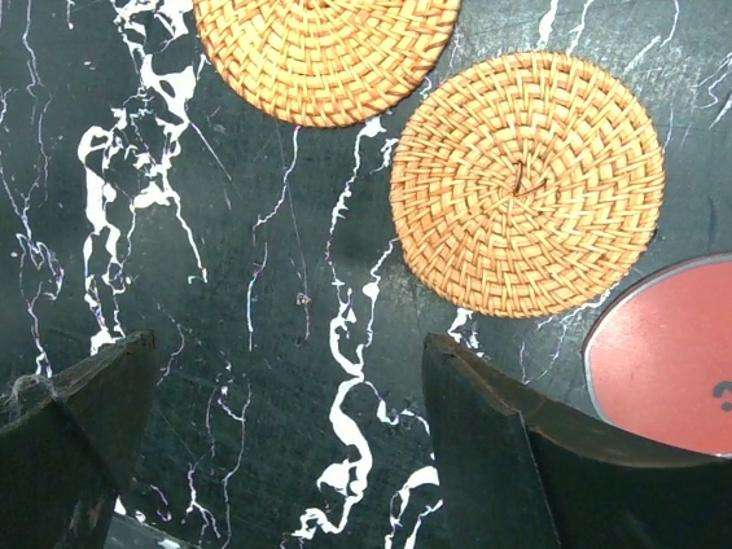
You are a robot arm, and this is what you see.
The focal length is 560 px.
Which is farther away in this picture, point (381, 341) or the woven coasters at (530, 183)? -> Point (381, 341).
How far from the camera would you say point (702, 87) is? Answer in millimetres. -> 201 millimetres.
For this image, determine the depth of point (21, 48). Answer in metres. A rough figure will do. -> 0.25 metres.
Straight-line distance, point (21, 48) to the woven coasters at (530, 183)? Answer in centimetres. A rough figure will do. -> 24 centimetres.
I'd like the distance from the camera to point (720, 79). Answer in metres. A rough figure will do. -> 0.20 metres.
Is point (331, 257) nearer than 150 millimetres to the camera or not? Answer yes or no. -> No.
